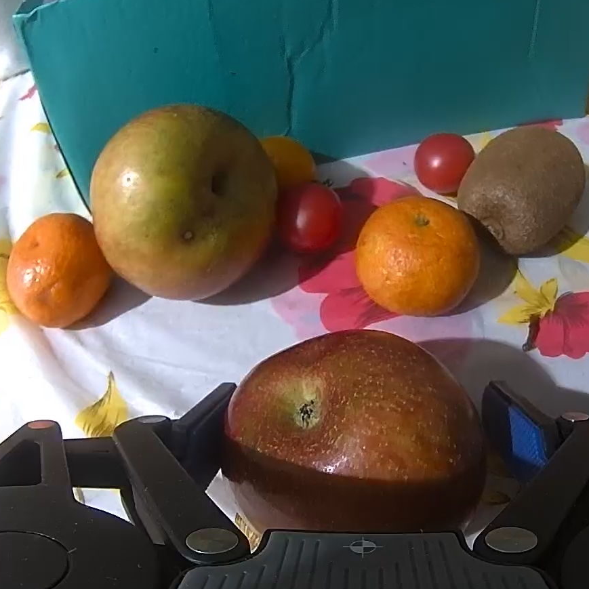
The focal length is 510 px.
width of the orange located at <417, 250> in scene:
4 centimetres
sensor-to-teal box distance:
20 centimetres
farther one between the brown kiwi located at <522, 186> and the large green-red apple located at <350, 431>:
the brown kiwi
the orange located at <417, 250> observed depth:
17 centimetres
